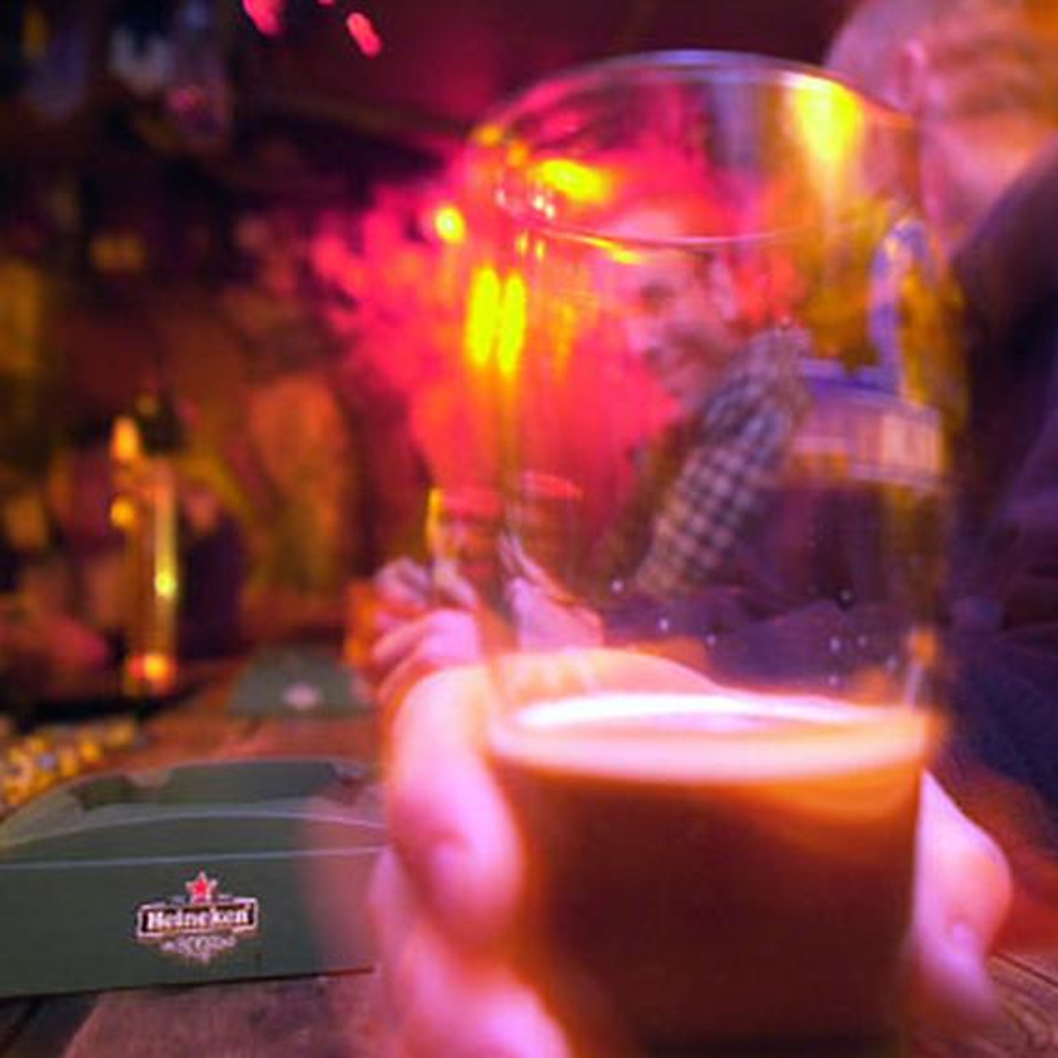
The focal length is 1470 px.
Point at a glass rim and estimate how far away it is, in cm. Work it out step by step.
Pixel: (682, 75)
Edge pixels: (466, 146), (913, 120)
Apparent span = sqrt((913 - 466)^2 + (146 - 120)^2) = 448 px
True span: about 7.9 cm
Depth = focal length * true span / apparent span = 1470 * 7.9 / 448 = 25.9 cm
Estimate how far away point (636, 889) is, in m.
0.23
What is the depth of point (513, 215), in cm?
27.1
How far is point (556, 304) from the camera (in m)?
0.27
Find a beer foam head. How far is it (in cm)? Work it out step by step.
Pixel: (708, 736)
Edge pixels: (492, 736), (928, 736)
Apparent span = 928 - 492 = 436 px
True span: about 7.1 cm
Depth = focal length * true span / apparent span = 1470 * 7.1 / 436 = 23.9 cm
